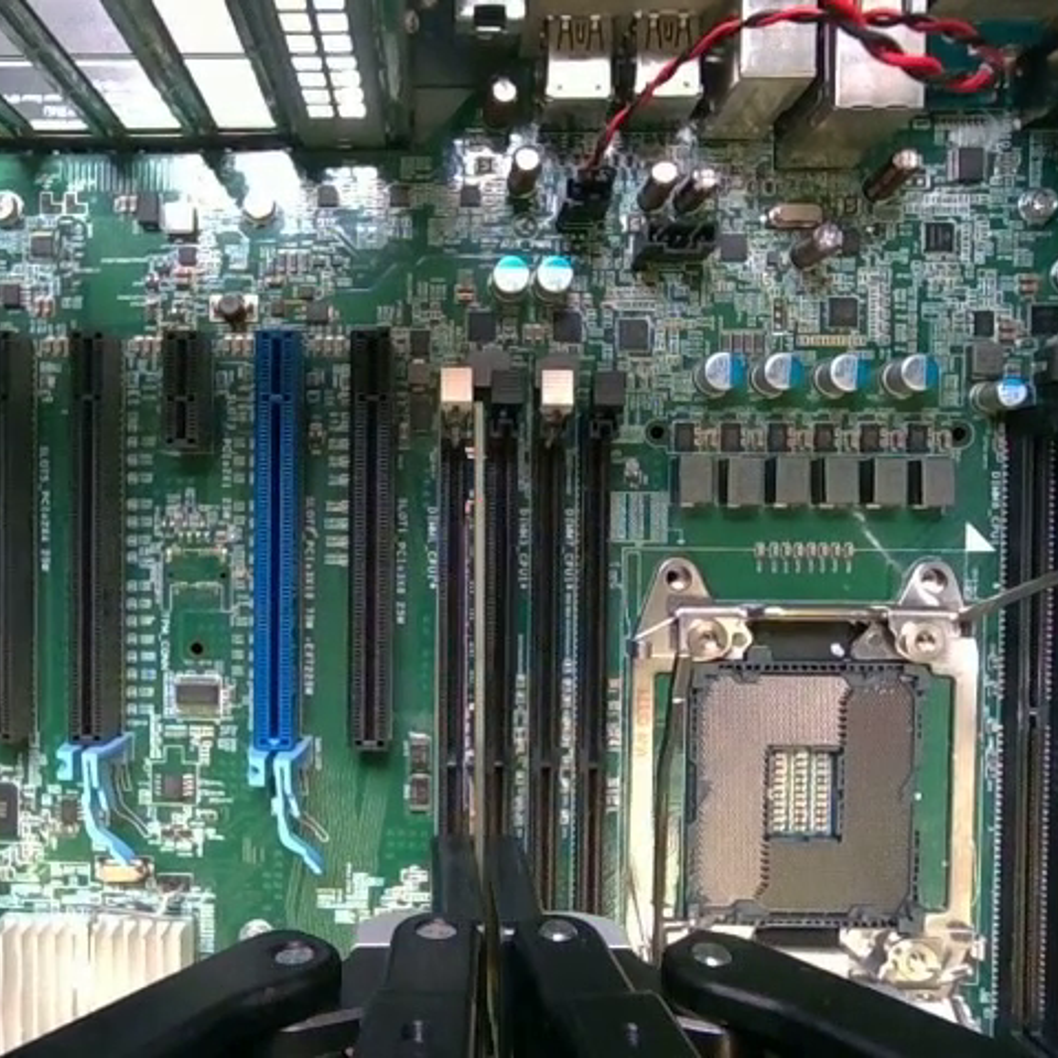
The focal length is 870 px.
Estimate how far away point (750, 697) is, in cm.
19.1
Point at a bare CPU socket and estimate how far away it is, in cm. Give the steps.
Pixel: (803, 783)
Endpoints: (804, 921), (808, 665)
Size in pixels = √((808 - 804)² + (921 - 665)²) = 256 px
Actual size ≈ 5.7 cm
Depth = focal length × actual size / size in pixels = 870 × 5.7 / 256 = 19.4 cm
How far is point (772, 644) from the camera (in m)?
0.191
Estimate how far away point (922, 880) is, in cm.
19.1
